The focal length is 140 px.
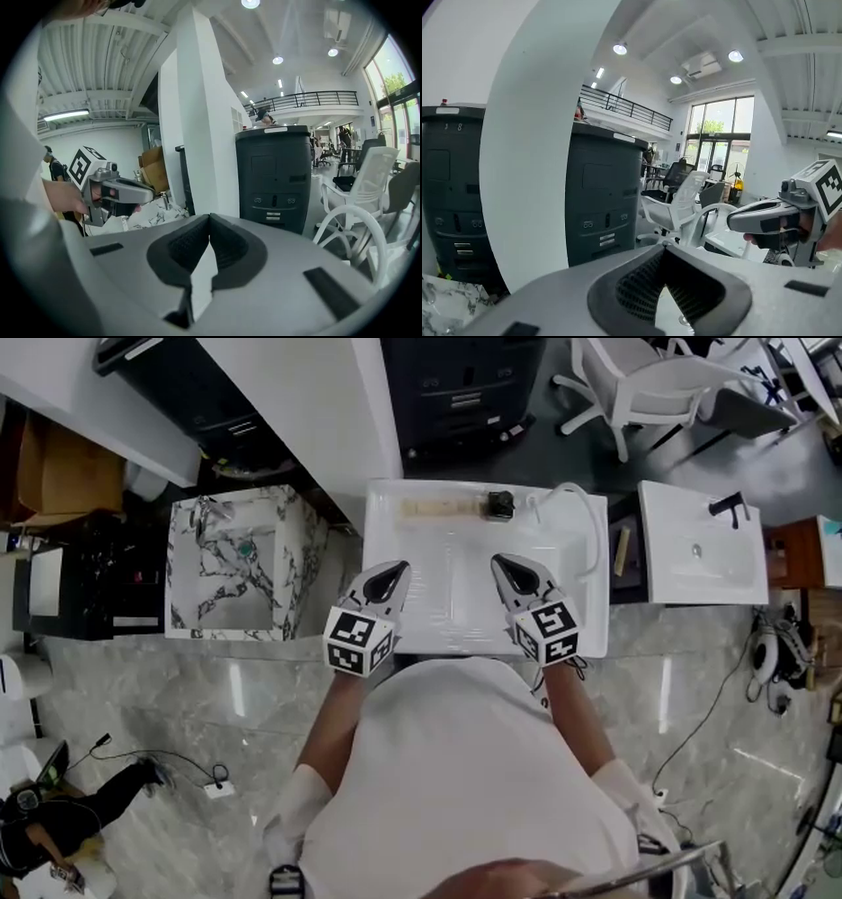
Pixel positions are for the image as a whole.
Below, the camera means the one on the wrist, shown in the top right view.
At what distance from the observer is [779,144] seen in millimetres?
2757

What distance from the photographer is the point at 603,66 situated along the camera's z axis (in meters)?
5.025

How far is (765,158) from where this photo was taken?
10.346 ft

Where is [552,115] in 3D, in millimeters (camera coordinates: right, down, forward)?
(-180, -117, 290)

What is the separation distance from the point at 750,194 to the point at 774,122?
265.0 cm

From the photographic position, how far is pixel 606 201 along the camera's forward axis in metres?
0.721

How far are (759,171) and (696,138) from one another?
338.4cm

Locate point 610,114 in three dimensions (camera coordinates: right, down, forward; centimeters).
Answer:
(-96.4, -226.7, 577.2)

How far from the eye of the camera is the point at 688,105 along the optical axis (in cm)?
629.9

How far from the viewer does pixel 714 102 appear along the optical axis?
535.4cm

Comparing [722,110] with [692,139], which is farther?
[692,139]

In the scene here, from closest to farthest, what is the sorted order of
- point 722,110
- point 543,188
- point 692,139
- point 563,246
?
1. point 543,188
2. point 563,246
3. point 722,110
4. point 692,139

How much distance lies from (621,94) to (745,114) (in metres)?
5.259

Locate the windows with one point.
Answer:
(718, 130)

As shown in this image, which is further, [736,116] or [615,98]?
[615,98]

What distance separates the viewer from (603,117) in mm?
5729

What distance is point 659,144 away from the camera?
24.438 ft

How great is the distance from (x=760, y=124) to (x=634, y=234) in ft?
17.774
